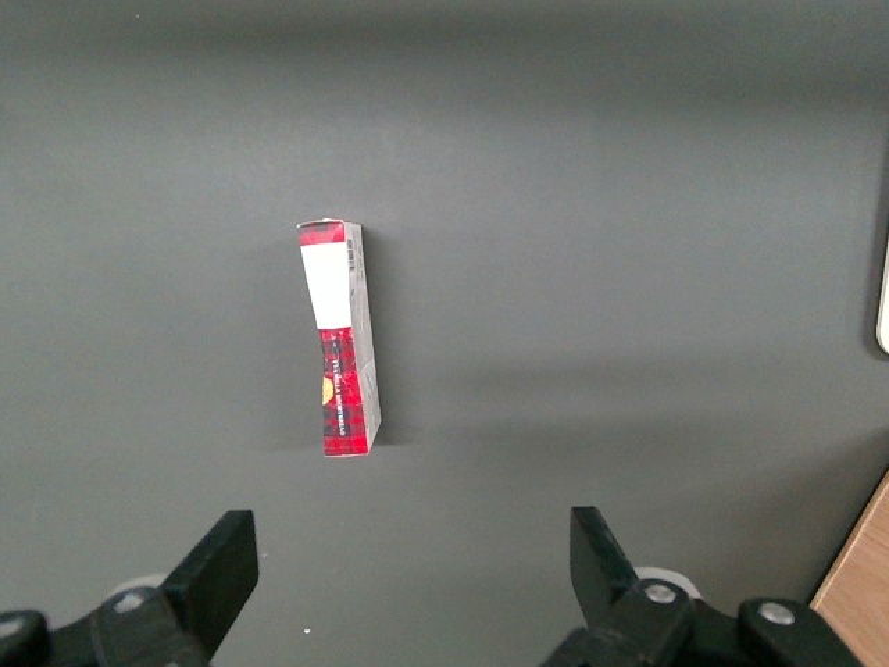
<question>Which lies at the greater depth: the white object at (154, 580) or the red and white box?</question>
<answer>The more distant is the white object.</answer>
